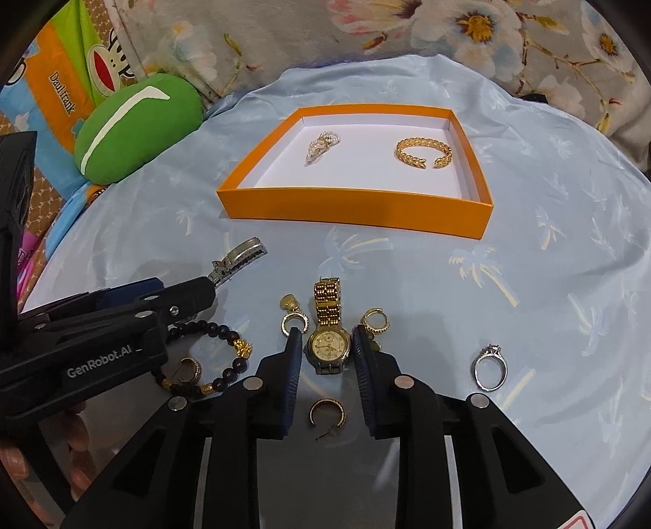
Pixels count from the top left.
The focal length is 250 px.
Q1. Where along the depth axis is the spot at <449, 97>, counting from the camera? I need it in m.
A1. About 0.280 m from the camera.

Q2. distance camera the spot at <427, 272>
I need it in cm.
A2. Around 14.5 cm.

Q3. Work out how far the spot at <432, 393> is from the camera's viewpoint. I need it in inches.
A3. Roughly 2.8 in.

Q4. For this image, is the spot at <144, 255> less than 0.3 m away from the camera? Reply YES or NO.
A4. YES

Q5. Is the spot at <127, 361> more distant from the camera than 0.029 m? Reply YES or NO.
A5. YES

